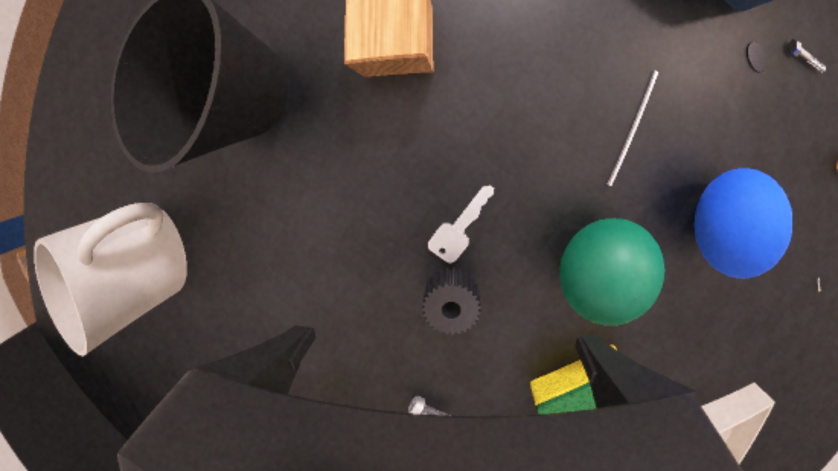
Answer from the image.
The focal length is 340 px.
The cup seen at (180, 81) left of the gripper? Answer yes or no.
yes
sideways + vertical offset from gripper axis to the block seen at (389, 29)
Report lengths in cm.
left: 2.5 cm / up: 12.2 cm
Operator question: is the ball seen at (611, 272) to the gripper's left in this view? Answer yes or no.
no
Is the ball seen at (742, 223) left or right of the robot hand?
right
Using the camera on the wrist, should the hand be nudged up or down to point right at the bolt seen at (422, 407)?
down
